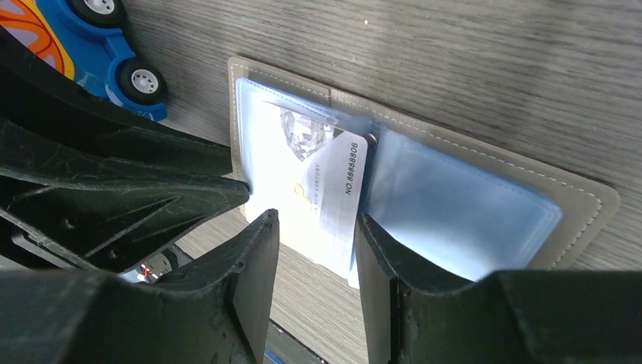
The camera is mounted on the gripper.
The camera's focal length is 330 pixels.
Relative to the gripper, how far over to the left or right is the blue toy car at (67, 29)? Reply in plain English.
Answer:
To be in line with the blue toy car at (67, 29), the fingertips should slide 14.0 centimeters to the left.
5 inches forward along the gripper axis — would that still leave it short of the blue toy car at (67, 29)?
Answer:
no
